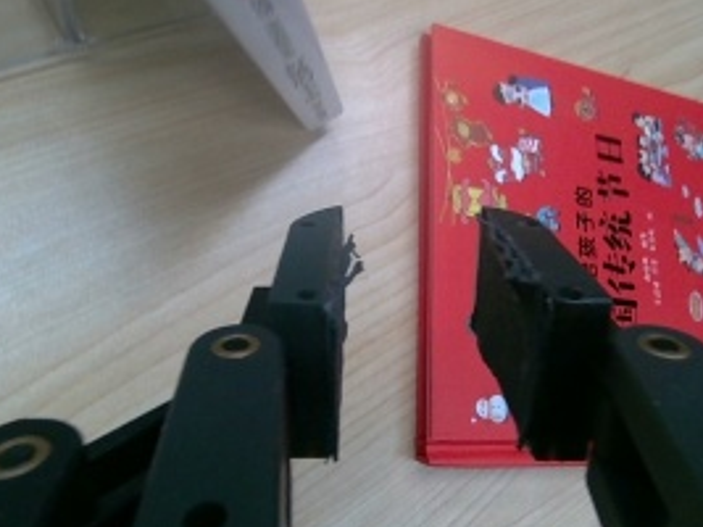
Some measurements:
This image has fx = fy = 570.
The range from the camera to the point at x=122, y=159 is 19.0 cm.
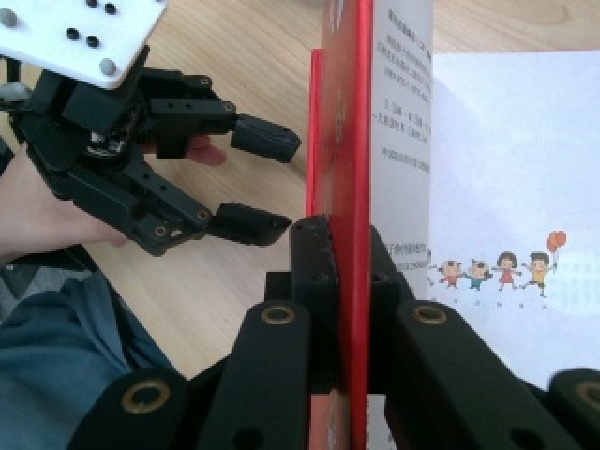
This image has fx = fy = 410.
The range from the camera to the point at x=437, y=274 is 25.2 cm.
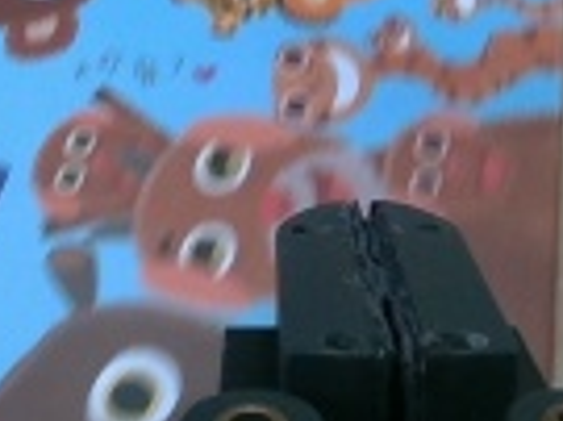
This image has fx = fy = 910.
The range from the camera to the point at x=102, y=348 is 10.1 cm.
